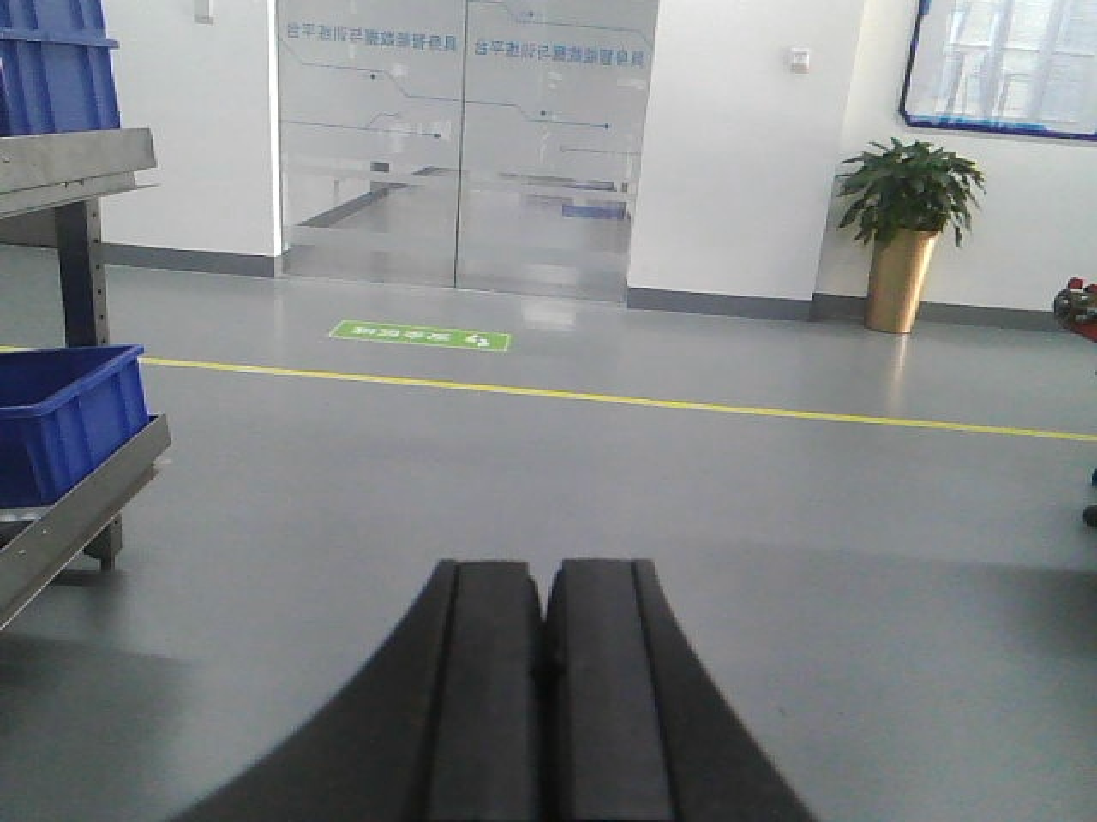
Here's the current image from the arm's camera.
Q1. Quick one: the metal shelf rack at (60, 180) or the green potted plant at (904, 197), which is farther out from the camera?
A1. the green potted plant

